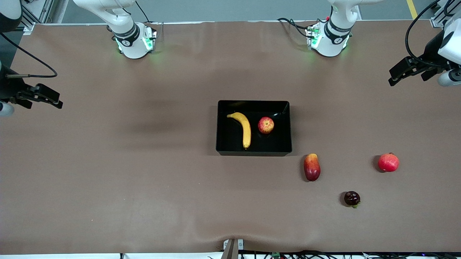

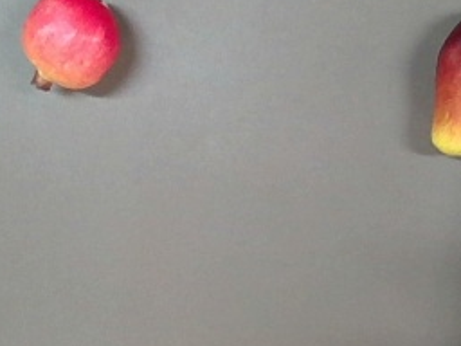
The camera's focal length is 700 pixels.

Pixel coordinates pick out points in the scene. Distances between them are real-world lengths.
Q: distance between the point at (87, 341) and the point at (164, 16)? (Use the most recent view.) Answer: 30.1 centimeters
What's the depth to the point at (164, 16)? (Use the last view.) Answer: 62.6 centimeters
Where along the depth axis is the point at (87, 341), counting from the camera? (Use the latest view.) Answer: 64.5 centimeters
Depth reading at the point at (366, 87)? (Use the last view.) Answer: 61.1 centimeters
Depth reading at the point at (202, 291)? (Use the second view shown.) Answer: 63.3 centimeters
